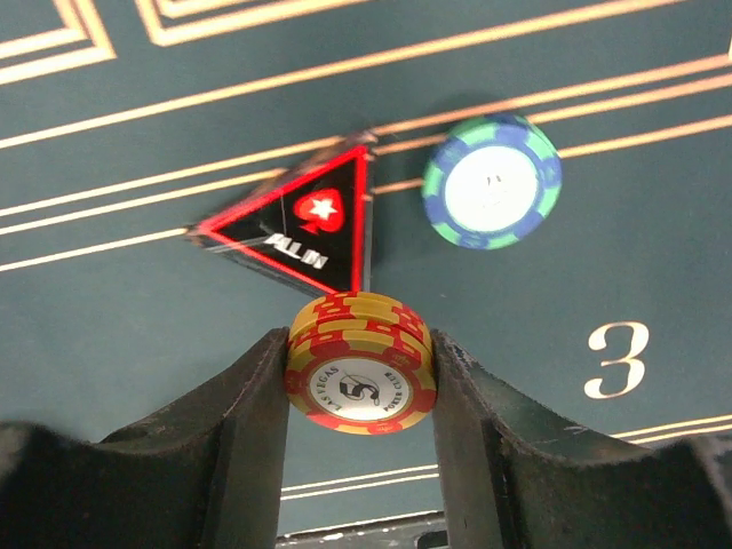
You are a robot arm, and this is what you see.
<question>Tell me how far into the scene point column 10, row 299 sits, measured from the camera.</question>
<answer>Approximately 18.0 cm</answer>
<question>how far apart point column 485, row 180 and point column 10, row 299</question>
<answer>Approximately 17.3 cm</answer>
<question>Please tell me the depth of point column 558, row 396 as seen from the camera.</question>
<answer>Approximately 22.2 cm</answer>
<question>I'm trying to figure out how much farther back point column 340, row 285 is than point column 370, row 296. Any idea?</question>
<answer>Approximately 4.2 cm</answer>
